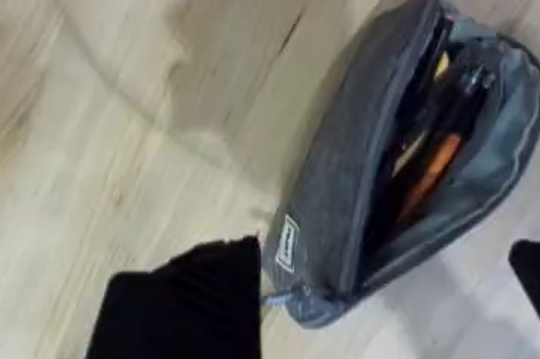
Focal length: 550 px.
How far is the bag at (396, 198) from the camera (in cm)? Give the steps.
Actual size ≈ 19.9 cm
Edges: (343, 315), (478, 24)
Apparent size = √((478 - 343)² + (315 - 24)²) = 321 px
Depth = focal length × actual size / apparent size = 550 × 19.9 / 321 = 34.1 cm
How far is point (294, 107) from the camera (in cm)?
39.0
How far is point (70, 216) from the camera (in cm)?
41.7
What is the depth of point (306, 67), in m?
0.38
